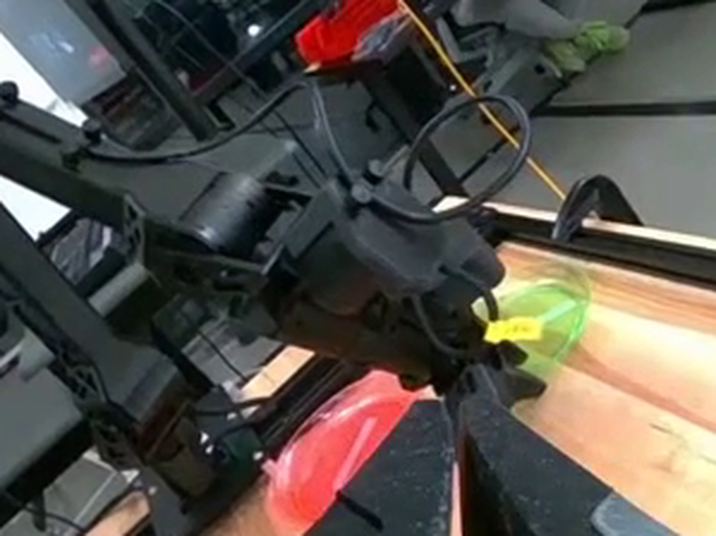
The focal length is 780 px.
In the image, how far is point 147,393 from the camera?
63.9 cm

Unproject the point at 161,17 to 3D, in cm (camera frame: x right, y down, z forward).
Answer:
(-84.5, -107.7, 340.5)

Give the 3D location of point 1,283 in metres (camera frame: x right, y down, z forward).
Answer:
(-0.263, 0.012, 0.577)

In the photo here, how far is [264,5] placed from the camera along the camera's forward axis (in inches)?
138.06

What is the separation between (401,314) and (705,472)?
19.1cm

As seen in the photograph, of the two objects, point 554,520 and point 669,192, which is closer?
point 554,520

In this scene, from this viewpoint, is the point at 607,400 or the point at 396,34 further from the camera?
the point at 396,34

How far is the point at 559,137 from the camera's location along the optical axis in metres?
3.220

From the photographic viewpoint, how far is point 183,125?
1485 millimetres

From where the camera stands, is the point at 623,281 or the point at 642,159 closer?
the point at 623,281

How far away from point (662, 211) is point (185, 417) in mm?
1972

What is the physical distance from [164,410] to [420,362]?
10.54 inches

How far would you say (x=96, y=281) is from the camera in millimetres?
1051

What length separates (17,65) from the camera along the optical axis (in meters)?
3.186

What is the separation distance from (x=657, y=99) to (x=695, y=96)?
18.7 centimetres

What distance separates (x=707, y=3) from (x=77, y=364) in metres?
3.421

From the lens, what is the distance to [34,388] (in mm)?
1225

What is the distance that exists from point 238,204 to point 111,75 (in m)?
0.654

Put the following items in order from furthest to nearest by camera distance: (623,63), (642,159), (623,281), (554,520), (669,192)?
(623,63) > (642,159) > (669,192) > (623,281) > (554,520)

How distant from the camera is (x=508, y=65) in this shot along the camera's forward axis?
11.519 feet

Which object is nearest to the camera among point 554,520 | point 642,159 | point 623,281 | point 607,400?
point 554,520

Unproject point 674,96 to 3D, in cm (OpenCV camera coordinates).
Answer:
(116.9, -63.1, 286.3)

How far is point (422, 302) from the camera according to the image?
46.9 centimetres
